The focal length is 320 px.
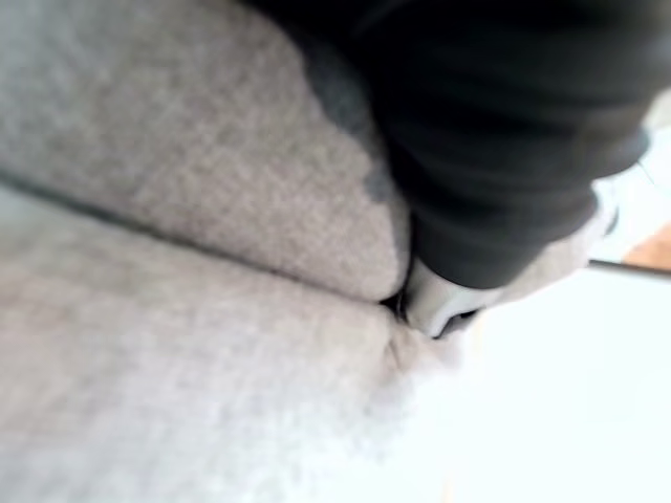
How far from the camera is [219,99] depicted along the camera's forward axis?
0.054 m

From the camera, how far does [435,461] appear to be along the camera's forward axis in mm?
80

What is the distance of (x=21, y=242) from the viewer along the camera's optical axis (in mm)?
49

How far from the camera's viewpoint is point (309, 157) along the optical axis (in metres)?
0.064

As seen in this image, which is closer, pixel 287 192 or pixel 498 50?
pixel 498 50

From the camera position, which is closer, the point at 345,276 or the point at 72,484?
the point at 72,484

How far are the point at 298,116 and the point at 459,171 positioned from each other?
3.2 cm

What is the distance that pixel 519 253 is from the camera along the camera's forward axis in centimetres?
6.9

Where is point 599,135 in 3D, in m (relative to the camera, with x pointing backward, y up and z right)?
(-0.050, 0.020, 0.041)

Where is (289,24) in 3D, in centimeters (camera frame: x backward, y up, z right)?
(-5.3, 4.0, -0.9)

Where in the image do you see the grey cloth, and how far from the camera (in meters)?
[190,209], 0.060 meters

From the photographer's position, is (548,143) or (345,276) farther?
(345,276)

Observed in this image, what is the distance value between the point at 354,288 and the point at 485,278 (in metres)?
0.031

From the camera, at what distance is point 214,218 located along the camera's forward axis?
0.062 meters

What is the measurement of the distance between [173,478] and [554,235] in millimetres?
83

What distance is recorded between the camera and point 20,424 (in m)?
0.042

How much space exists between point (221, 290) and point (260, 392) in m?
0.022

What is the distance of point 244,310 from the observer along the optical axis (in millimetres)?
65
